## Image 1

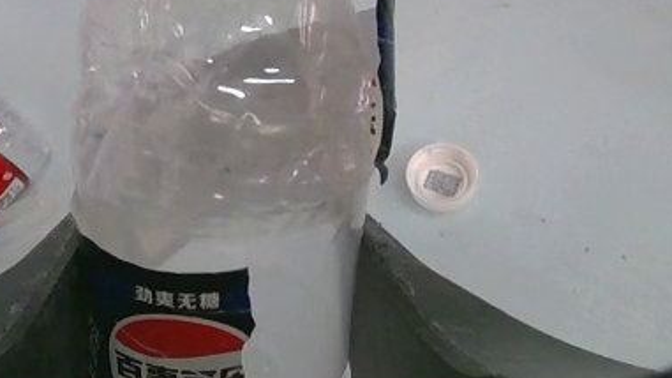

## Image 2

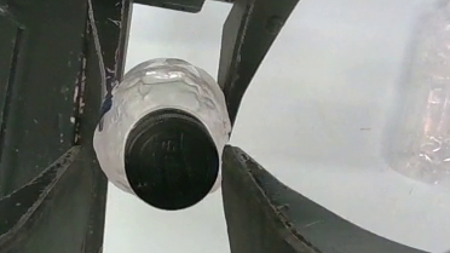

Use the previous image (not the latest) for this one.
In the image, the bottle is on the left.
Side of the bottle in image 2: right.
